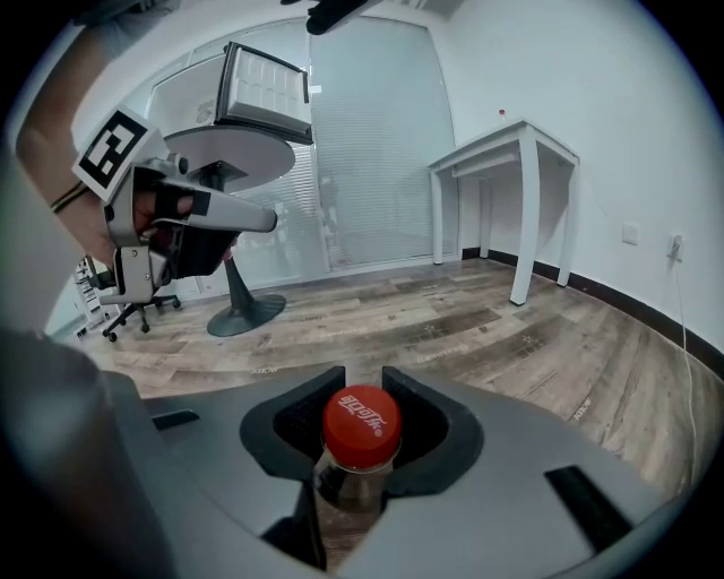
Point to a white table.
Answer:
(509, 148)

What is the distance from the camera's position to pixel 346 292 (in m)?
0.921

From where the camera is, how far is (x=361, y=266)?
4.054 ft

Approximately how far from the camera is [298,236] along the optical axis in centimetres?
109.6

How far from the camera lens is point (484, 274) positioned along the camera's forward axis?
0.979 m

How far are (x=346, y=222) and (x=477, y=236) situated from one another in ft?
3.695

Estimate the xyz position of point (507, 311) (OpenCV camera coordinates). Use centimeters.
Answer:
(58.1, 10.9, 57.2)

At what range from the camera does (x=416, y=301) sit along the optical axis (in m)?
0.747

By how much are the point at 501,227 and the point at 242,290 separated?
1.780m

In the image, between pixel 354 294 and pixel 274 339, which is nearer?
pixel 274 339

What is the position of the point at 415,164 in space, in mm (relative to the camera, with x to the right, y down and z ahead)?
(373, -862, 1057)

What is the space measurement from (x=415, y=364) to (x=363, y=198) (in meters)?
1.051

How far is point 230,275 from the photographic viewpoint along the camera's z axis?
67.4 cm

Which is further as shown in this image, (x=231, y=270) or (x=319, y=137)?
(x=319, y=137)

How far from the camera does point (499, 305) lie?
24.32 inches

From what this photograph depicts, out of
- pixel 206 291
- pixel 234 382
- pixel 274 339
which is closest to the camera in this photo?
pixel 234 382

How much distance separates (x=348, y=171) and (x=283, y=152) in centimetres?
55.6

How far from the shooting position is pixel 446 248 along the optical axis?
1.309 meters

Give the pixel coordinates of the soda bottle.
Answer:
(360, 426)
